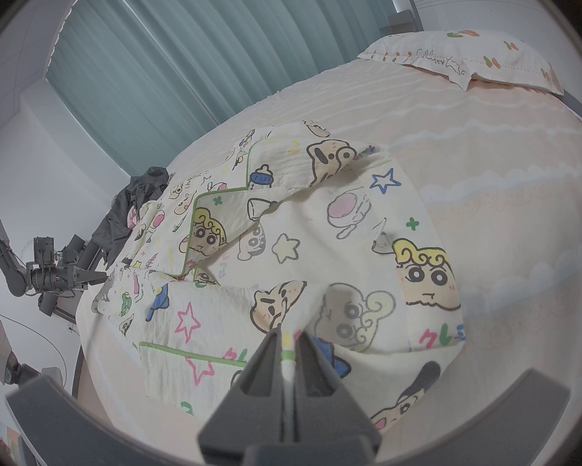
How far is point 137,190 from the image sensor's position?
1.747 feet

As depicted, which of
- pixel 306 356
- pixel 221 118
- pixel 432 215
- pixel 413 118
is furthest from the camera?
pixel 221 118

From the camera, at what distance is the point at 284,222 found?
0.457 ft

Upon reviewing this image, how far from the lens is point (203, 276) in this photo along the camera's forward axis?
15.4 centimetres

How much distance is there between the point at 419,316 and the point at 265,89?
1581 millimetres

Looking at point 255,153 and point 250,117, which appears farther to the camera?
point 250,117

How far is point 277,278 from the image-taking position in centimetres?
11.7

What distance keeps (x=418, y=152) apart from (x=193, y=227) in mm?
216

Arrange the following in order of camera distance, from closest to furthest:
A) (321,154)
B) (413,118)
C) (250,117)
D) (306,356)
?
1. (306,356)
2. (321,154)
3. (413,118)
4. (250,117)

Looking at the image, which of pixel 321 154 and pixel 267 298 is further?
pixel 321 154

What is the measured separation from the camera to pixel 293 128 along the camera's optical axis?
17.2cm

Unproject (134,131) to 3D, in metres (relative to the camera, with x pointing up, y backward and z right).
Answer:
(1.144, -1.341, -1.714)

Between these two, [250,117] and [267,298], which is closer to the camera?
[267,298]

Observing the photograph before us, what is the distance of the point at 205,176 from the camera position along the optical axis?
0.33m

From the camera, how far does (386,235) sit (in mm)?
104

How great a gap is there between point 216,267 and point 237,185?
0.10 m

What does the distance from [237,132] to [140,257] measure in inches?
19.20

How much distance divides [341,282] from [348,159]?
0.10m

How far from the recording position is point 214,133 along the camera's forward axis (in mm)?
907

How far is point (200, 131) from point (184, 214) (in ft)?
5.29

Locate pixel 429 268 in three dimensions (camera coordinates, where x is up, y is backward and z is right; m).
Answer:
(-0.019, -0.081, 0.076)

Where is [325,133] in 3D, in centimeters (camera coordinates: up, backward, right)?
(10.8, -17.5, 3.8)

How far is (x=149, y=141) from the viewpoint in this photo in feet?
4.80
